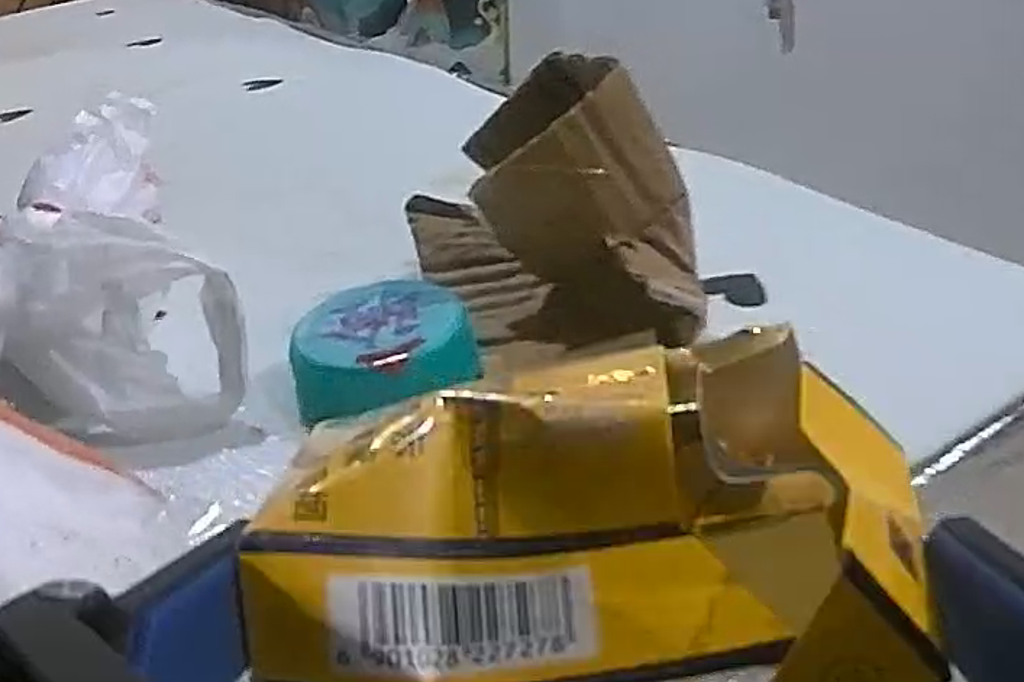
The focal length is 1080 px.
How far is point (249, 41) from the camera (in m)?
0.81
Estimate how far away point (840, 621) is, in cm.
11.1
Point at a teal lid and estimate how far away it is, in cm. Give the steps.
Location: (383, 343)
Edge pixels: (291, 368), (469, 323)
Apparent span = √((469 - 291)² + (368 - 323)²) = 184 px
Real span ≈ 4.7 cm
Distance from the camera = focal length · real span / apparent span = 1080 · 4.7 / 184 = 27.6 cm
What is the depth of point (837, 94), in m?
1.09
